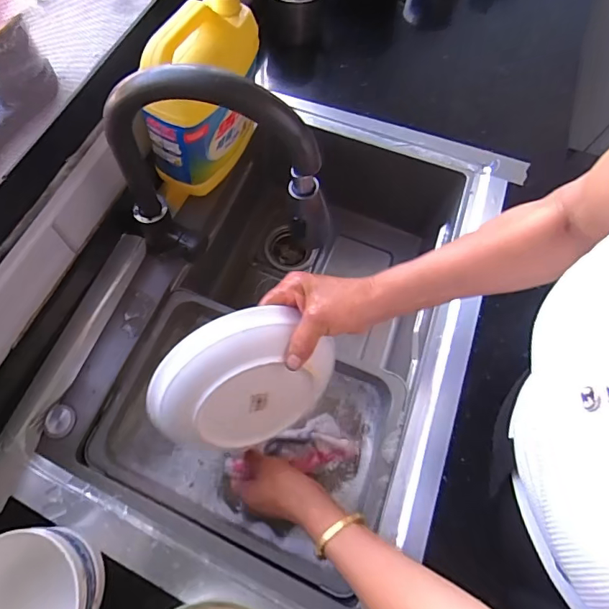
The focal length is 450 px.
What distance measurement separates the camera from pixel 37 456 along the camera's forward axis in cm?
53.3

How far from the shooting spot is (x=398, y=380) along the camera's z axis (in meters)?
0.634

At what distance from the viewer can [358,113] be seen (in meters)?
0.762

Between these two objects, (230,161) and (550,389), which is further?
(230,161)

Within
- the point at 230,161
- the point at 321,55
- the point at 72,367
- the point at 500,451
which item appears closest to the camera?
the point at 500,451

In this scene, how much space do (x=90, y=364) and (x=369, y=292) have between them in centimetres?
38.6

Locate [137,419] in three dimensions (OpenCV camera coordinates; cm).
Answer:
(-23.3, 15.3, 61.9)

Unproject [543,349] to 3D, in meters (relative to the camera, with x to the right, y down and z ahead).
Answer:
(0.158, 0.026, 0.335)

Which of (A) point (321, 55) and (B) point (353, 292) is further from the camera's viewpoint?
(A) point (321, 55)

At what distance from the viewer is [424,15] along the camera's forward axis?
983 mm

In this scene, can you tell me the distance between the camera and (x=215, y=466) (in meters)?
0.604

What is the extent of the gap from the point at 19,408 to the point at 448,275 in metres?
0.533

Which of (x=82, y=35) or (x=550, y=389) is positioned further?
(x=82, y=35)

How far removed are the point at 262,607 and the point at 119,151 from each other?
0.496 metres

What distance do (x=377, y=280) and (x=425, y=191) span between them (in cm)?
43.3

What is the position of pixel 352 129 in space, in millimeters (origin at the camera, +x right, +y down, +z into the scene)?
(80, -308, 754)

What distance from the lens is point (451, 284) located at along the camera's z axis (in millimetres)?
445

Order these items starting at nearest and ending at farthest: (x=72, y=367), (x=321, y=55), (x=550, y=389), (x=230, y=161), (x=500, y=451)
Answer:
1. (x=550, y=389)
2. (x=500, y=451)
3. (x=72, y=367)
4. (x=230, y=161)
5. (x=321, y=55)

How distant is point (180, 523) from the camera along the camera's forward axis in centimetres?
53.3

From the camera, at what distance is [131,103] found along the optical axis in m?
0.350

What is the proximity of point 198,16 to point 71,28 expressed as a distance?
1.172 feet

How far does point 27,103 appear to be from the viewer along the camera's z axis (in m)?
0.526

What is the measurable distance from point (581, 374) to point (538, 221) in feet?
0.627
